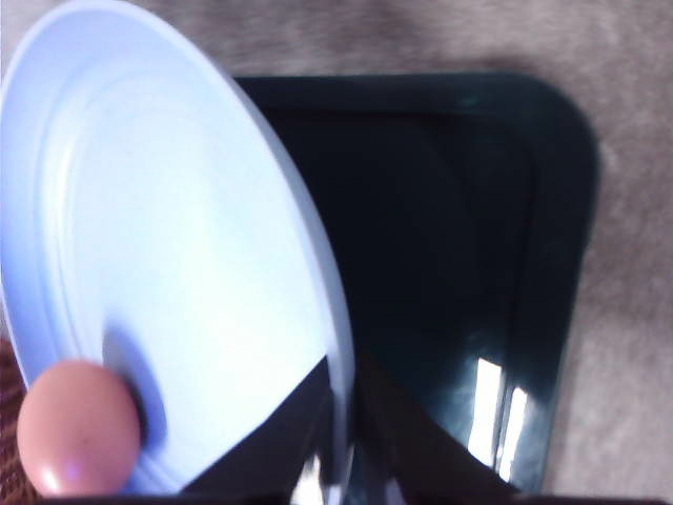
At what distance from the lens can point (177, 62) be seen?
0.132 meters

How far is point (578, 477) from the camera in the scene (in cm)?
12.6

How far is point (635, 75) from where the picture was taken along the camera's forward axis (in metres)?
0.105

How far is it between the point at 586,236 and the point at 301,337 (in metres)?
0.077

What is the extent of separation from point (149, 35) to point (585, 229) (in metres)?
0.125

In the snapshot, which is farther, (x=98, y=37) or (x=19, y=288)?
(x=19, y=288)

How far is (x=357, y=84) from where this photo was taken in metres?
0.135

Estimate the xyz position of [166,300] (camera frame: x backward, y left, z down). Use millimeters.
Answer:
(-175, 66, 18)

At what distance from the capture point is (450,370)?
5.33 inches

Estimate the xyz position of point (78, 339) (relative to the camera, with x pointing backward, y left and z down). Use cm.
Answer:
(-22.0, 12.3, 4.0)

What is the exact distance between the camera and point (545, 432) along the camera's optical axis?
12.4 cm

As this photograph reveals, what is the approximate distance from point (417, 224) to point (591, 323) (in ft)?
0.165

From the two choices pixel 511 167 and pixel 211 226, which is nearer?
pixel 511 167

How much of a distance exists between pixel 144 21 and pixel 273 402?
0.370ft

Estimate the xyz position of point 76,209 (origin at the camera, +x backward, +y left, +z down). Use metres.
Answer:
(-0.198, 0.112, -0.017)

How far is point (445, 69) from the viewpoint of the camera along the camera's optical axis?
12.5cm

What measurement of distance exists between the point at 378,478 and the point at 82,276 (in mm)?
176

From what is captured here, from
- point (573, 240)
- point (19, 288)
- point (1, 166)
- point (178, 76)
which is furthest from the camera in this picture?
point (19, 288)

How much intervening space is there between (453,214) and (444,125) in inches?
0.92

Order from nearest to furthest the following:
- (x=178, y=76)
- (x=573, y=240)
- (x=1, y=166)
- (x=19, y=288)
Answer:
(x=573, y=240), (x=178, y=76), (x=1, y=166), (x=19, y=288)

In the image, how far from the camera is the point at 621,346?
0.116 metres

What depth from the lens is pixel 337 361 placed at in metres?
0.099

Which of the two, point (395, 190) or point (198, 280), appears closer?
point (395, 190)
